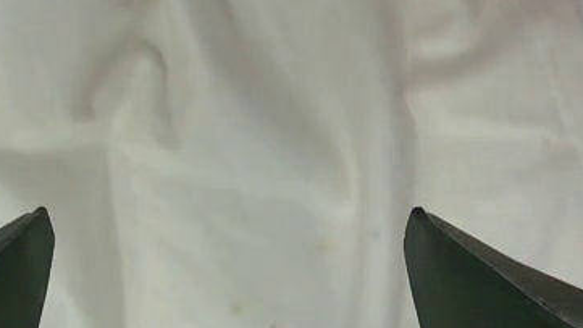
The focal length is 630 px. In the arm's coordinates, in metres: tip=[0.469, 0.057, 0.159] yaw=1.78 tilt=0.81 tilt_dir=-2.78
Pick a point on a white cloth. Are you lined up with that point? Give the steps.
White cloth: pixel (170, 21)
Spot straight below the gripper: (277, 164)
Offset right in the image: about -0.049 m
Offset up in the image: about 0.066 m
Image right, in the arm's axes = (cos(yaw), sin(yaw)) = (cos(1.78), sin(1.78)) = (-0.208, 0.978)
Image up, in the arm's axes = (-sin(yaw), cos(yaw)) = (-0.978, -0.208)
Move = offset right * image right + offset up * image up = -0.049 * (-0.208, 0.978) + 0.066 * (-0.978, -0.208) = (-0.054, -0.062) m
Target = tip + move = (0.469, 0.057) + (-0.054, -0.062) = (0.415, -0.005) m
Length of the move = sqrt((-0.054)^2 + (-0.062)^2) = 0.082 m
Lined up (within 0.02 m)? 0.082 >= 0.02, so no
